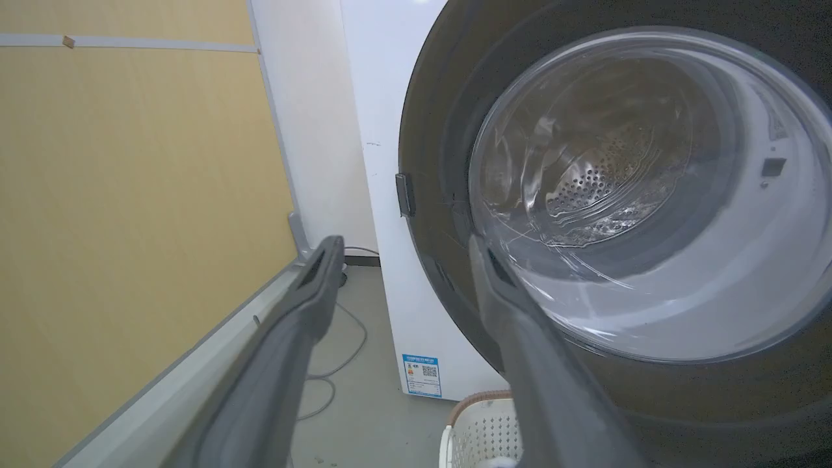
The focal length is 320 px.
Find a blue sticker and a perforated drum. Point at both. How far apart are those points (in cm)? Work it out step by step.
Blue sticker: pixel (422, 376), depth ≈ 61.7 cm
Perforated drum: pixel (604, 168), depth ≈ 42.1 cm
Gap in the image plane ≈ 44.0 cm
Depth gap = 61.7 − 42.1 = 19.6 cm
Total distance = √(gap in the image plane² + depth gap²) = √(44.0² + 19.6²) = 48.2 cm
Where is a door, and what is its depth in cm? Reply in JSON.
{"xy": [650, 194], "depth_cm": 41.5}
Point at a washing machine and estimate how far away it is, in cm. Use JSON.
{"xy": [383, 130], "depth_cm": 43.1}
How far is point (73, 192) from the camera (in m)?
0.560
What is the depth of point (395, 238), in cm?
49.7
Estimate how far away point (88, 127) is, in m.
0.574
